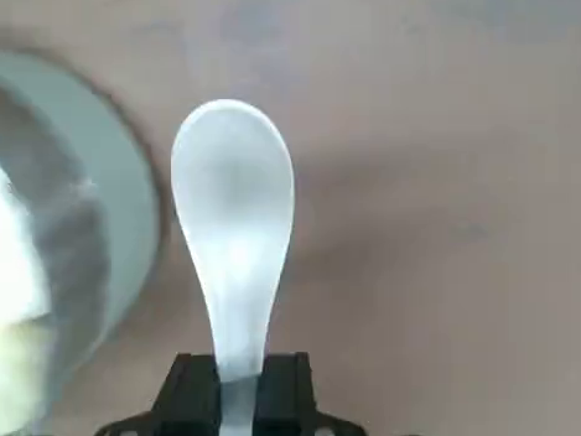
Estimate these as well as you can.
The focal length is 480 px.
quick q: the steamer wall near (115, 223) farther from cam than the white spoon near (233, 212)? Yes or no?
Yes
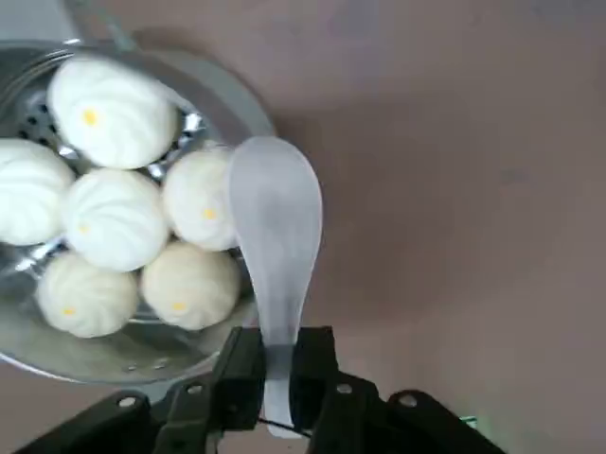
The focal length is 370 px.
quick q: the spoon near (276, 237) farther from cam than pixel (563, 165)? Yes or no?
No
